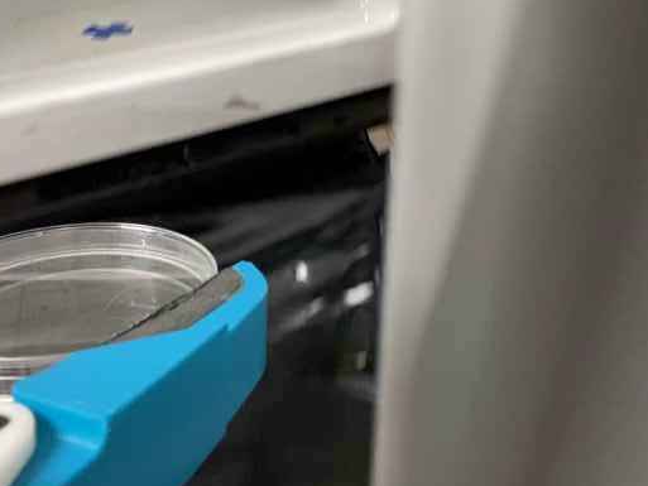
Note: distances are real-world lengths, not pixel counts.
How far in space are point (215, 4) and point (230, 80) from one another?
0.112 m

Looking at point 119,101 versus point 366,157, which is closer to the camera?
point 119,101

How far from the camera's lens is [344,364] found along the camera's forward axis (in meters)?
0.251

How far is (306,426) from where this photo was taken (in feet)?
0.751

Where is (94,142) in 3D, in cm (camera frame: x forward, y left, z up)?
(25.4, 10.4, 4.6)

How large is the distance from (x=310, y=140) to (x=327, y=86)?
3.7 centimetres

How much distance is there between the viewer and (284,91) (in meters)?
0.283

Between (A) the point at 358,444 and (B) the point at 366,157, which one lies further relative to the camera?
(B) the point at 366,157

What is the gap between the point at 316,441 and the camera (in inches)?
8.84

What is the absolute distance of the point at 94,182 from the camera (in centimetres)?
28.6

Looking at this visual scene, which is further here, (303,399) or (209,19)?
(209,19)

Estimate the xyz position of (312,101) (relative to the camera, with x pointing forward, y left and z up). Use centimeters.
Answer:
(29.3, 0.6, 7.4)

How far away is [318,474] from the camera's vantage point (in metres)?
0.215

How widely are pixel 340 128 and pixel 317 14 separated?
71 mm

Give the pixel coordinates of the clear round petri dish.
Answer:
(43, 303)

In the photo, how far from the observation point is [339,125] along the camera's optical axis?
32.2 centimetres

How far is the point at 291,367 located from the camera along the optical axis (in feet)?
0.820

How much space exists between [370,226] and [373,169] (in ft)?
0.169
